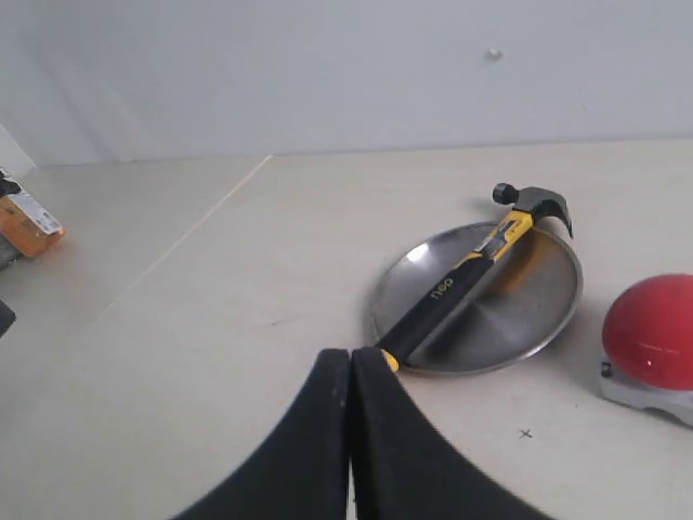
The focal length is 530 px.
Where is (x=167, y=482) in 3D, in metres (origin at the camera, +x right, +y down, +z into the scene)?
(-0.166, 0.228, 0.504)

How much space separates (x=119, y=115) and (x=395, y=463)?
4.404 ft

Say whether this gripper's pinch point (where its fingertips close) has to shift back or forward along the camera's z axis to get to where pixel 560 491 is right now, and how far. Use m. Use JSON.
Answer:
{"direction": "forward", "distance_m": 0.232}

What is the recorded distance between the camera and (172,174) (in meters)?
1.168

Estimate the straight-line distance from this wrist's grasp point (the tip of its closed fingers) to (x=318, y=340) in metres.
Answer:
0.448

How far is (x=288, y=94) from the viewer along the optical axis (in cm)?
89.2

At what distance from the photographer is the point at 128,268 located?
2.925 ft

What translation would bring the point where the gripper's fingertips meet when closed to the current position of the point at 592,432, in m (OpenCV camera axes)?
(0.170, 0.101, 0.253)

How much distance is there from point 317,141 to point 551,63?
43.7 cm

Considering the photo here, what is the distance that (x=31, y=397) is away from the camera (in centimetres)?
71.5

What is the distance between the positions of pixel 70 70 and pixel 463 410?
4.004 feet

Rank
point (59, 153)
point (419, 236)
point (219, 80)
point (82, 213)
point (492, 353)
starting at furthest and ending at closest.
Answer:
point (59, 153)
point (82, 213)
point (219, 80)
point (419, 236)
point (492, 353)

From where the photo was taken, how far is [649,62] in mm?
543

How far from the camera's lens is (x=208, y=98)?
3.355ft

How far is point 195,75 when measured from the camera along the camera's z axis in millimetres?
996

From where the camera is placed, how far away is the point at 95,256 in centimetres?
99.0

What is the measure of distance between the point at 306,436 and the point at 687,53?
58.6 centimetres

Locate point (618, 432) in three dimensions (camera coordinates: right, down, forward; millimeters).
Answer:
(186, 132, 366)

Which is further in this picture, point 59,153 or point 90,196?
point 59,153

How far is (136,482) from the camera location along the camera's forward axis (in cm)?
51.9

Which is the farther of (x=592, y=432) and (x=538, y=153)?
(x=538, y=153)

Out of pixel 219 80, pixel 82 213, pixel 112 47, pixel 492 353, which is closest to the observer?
pixel 492 353

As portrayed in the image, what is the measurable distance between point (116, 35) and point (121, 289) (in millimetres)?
530

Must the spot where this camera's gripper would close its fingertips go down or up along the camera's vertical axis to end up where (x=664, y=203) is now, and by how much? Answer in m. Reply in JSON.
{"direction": "up", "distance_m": 0.067}

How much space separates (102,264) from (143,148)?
0.460 metres

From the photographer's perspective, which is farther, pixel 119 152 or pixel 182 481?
pixel 119 152

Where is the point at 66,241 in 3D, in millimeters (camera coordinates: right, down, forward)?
(-576, 6, 1115)
